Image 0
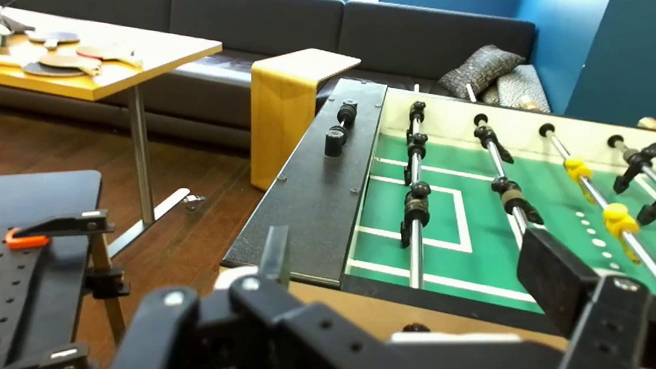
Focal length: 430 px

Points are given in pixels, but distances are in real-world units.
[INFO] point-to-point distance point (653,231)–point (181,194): 1.82 m
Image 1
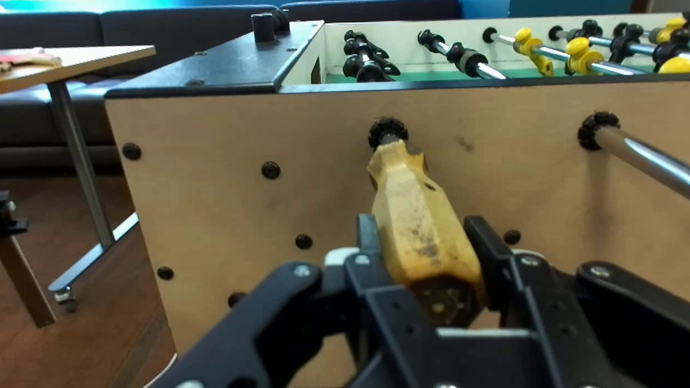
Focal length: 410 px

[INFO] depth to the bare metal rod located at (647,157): 0.23 m
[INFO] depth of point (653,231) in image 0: 0.78 m
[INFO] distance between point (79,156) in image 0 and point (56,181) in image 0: 2.07 m
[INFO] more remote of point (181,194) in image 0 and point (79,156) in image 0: Point (79,156) in image 0
